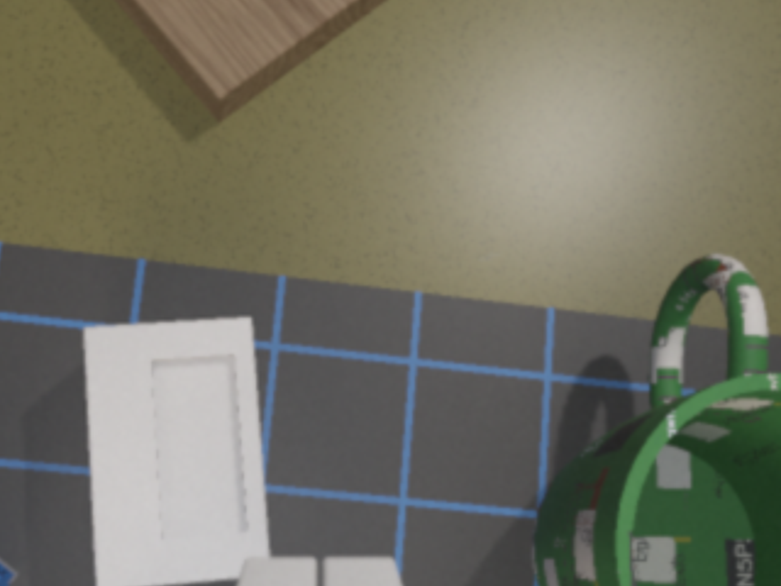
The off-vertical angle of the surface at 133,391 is 90 deg.
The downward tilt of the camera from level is 73 deg.
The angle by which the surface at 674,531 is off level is 0 deg.
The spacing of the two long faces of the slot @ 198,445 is 2.3 centimetres.
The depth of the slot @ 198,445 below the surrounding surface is 0.4 centimetres.
